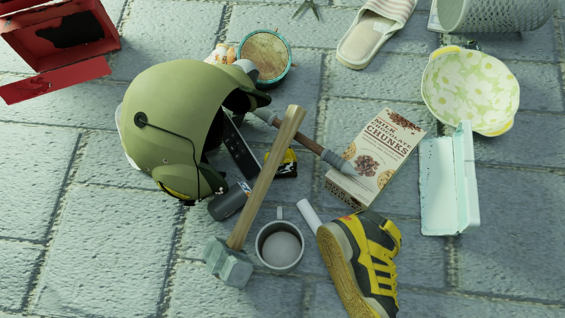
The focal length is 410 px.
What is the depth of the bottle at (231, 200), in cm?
77.3
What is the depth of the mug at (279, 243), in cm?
72.5
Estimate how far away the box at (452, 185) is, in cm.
73.4
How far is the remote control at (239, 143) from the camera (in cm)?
80.5
